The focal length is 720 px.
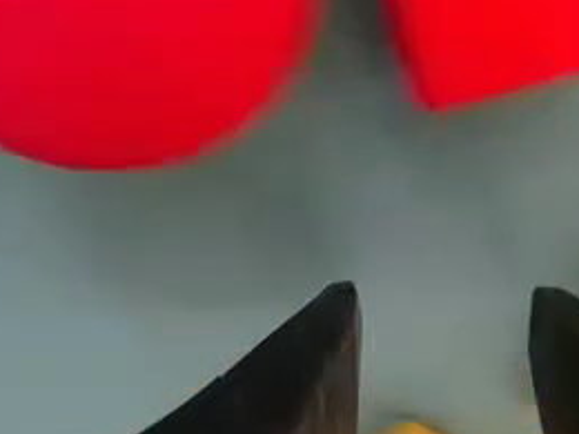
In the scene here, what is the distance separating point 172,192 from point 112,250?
1.4cm

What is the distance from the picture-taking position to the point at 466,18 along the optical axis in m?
0.075

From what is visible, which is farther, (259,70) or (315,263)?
(315,263)

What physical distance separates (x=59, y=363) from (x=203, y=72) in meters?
0.077

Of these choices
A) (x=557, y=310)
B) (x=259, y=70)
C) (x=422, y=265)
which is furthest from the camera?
(x=422, y=265)

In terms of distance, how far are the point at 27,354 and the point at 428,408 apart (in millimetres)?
69

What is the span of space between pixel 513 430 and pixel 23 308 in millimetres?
89

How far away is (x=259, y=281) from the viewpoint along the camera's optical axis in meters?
0.115

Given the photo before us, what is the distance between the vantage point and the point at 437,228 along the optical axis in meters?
0.108

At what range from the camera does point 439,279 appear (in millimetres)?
114

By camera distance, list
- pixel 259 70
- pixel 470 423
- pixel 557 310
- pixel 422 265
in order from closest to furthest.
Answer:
1. pixel 259 70
2. pixel 557 310
3. pixel 422 265
4. pixel 470 423

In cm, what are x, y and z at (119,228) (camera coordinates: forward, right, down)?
(11.0, -2.4, 0.1)

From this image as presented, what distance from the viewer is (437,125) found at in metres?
0.099

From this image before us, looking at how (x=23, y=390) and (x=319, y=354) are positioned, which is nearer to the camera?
(x=319, y=354)

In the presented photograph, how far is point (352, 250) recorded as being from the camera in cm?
11.1

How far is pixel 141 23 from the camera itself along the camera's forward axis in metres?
0.063

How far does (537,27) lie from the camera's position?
7.5 cm

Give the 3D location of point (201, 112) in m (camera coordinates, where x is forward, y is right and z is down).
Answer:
(0.068, -0.008, -0.010)

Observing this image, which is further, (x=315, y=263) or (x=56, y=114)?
(x=315, y=263)

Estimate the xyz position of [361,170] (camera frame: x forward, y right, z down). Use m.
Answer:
(0.103, 0.011, -0.007)

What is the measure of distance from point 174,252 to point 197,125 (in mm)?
46

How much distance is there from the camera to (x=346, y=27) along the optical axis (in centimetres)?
9.1

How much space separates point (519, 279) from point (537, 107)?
0.031m
